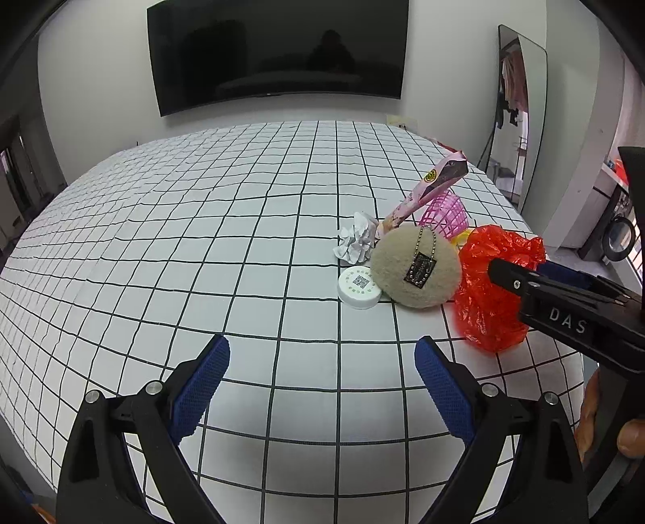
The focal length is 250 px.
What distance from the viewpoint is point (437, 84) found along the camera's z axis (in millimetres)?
983

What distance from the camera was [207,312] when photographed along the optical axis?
197mm

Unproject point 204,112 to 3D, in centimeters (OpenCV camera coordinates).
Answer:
(-71.0, -93.8, 113.3)

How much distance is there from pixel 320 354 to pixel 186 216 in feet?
0.829

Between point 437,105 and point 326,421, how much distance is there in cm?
155.4

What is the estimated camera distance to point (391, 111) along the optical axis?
1.157 meters

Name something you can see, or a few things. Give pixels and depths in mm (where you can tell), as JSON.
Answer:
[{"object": "black-and-white checked cover", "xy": [202, 250], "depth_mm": 247}, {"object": "bead chain", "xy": [415, 272]}, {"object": "pink snack wrapper", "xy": [433, 188], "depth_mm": 200}, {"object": "white round cap", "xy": [359, 287], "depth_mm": 203}]

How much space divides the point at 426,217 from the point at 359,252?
0.074 metres

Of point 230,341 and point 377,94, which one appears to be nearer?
point 230,341

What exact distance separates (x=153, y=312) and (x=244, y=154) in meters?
0.349

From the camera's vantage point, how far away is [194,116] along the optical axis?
1144 mm

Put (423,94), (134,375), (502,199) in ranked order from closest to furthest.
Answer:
(134,375)
(502,199)
(423,94)

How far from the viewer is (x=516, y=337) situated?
6.03 inches

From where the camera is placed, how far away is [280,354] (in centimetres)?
17.5

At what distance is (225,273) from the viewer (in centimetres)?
22.7

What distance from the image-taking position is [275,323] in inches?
7.58

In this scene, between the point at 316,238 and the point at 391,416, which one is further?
the point at 316,238

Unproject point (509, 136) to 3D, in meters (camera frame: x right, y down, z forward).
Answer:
(1.178, -0.839, 1.056)
